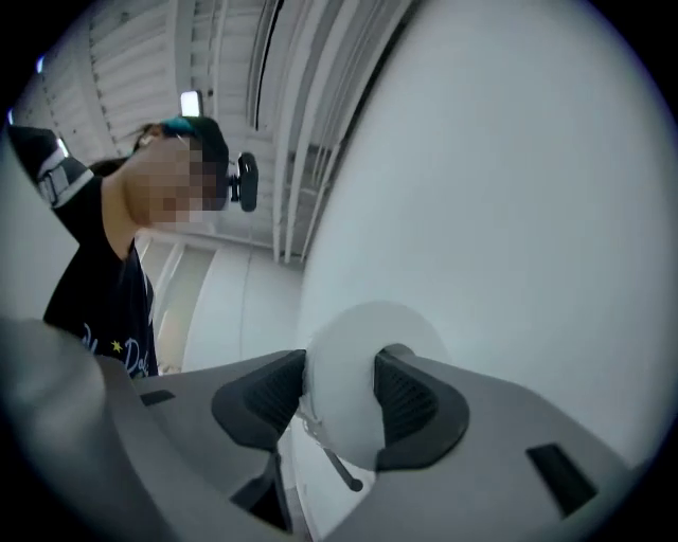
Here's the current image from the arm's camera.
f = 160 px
Relative to the camera, is the spot at (191, 281) nearer than the spot at (311, 165)? Return a boolean.
false

Depth reading at the spot at (355, 272)? Use meters. Just the number.
0.44

In this picture, how far from the camera is the spot at (293, 327)? Use meters. Just the number.
2.09

What is the direct line distance between the spot at (428, 199) and the spot at (355, 272)? Use meters. Just the number.
0.27

What's the z-distance of the spot at (248, 249) from the camera? Use meters. Just the number.
2.50

What's the camera depth reading for the spot at (403, 246)? Use meters. Just the number.
0.25

What distance separates the spot at (428, 199) from the camera? Use meters. Just the number.
0.21

